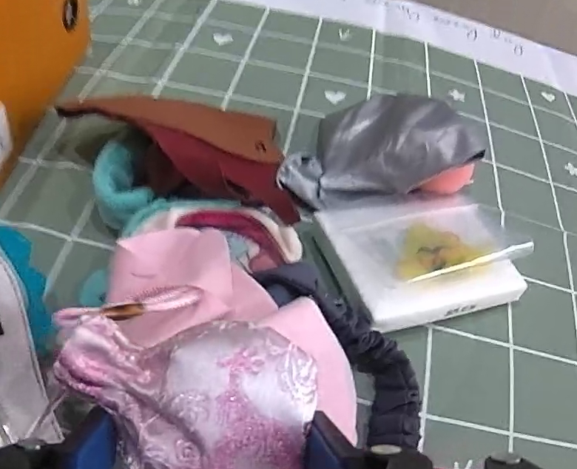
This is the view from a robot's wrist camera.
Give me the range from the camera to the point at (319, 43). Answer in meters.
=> 0.417 meters
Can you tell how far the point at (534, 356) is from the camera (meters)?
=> 0.259 meters
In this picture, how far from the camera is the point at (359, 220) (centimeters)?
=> 27.4 centimeters
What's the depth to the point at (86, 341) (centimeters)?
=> 13.7 centimeters
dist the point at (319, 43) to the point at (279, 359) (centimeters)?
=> 33.4 centimeters
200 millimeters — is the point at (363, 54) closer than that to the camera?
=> No
